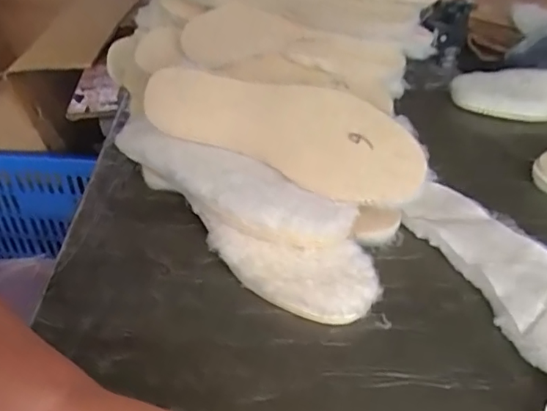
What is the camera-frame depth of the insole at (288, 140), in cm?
51.3
